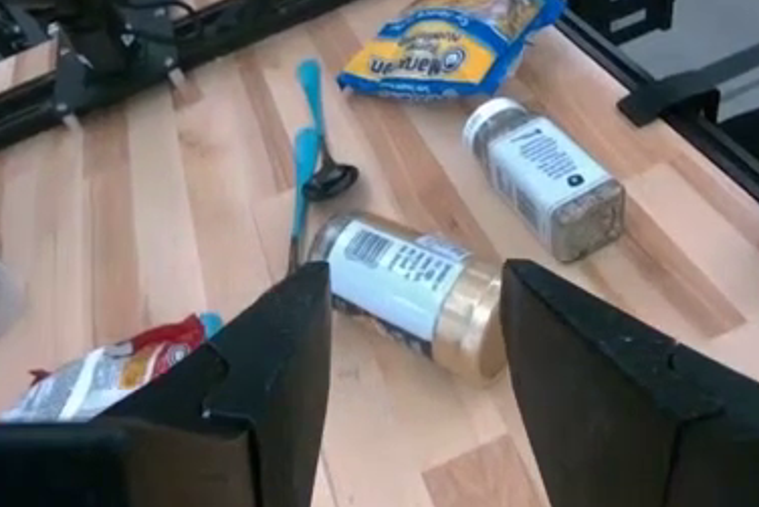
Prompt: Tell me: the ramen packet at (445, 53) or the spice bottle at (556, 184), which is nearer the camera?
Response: spice bottle

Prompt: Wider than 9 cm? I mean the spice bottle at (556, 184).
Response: No

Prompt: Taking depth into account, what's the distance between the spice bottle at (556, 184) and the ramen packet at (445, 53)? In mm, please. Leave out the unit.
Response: 151

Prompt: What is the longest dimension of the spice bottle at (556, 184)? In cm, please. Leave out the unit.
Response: 11.4

